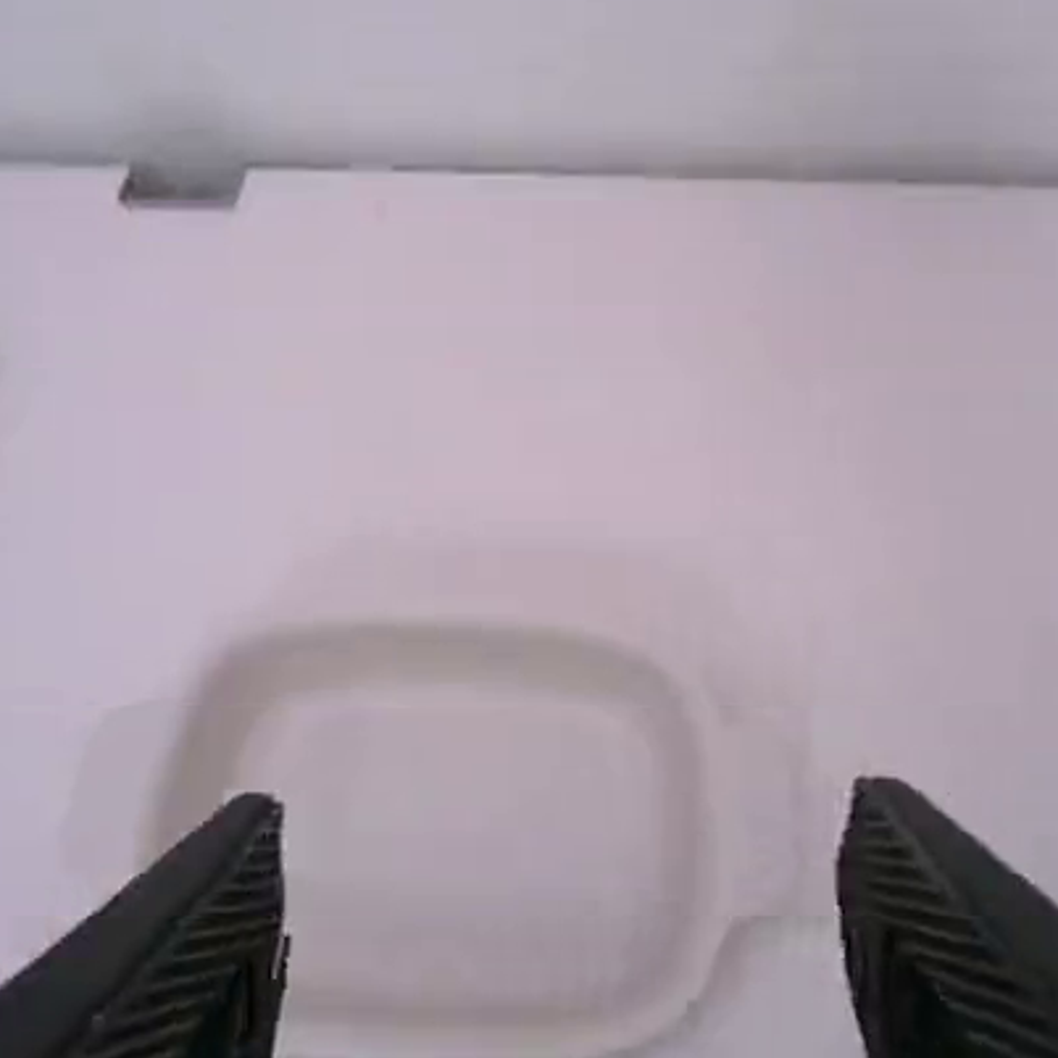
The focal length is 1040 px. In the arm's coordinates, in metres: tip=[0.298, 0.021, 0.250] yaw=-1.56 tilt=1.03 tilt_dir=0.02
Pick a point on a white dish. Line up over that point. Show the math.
White dish: pixel (443, 861)
Spot straight below the gripper: (587, 1044)
Error right in the picture ≈ -0.050 m
Error up in the picture ≈ 0.058 m
Picture right, in the arm's axes = (cos(yaw), sin(yaw)) = (cos(-1.56), sin(-1.56)) = (0.011, -1.000)
Picture up, in the arm's axes = (-sin(yaw), cos(yaw)) = (1.000, 0.011)
Move = error right × picture right + error up × picture up = -0.050 × (0.011, -1.000) + 0.058 × (1.000, 0.011) = (0.057, 0.051) m
New position = tip + move = (0.298, 0.021) + (0.057, 0.051) = (0.355, 0.072) m
Length of the move = √(0.057² + 0.051²) = 0.076 m
Lined up before moving (within 0.02 m)? 0.076 ≥ 0.02, so no
